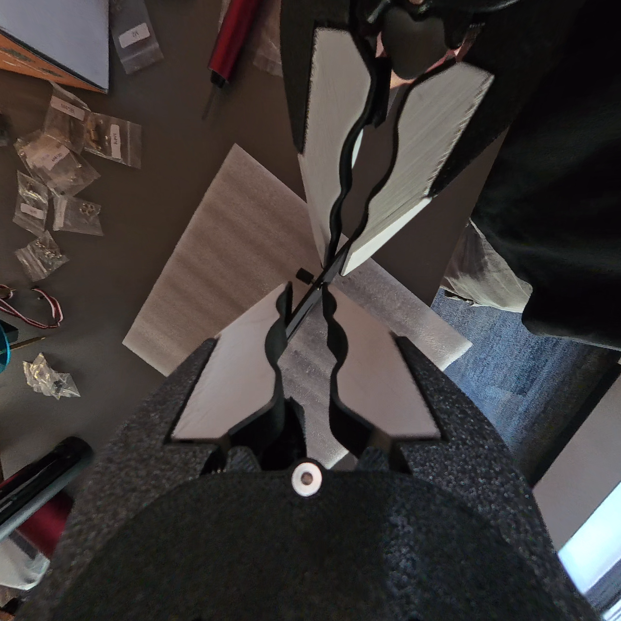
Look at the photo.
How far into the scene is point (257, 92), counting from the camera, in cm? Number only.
23.6
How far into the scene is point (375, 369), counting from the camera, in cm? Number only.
8.2
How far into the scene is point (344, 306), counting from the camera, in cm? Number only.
11.2
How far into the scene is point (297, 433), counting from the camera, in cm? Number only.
8.7
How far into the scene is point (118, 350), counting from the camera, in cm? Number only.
34.7
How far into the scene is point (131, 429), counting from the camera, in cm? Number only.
6.5
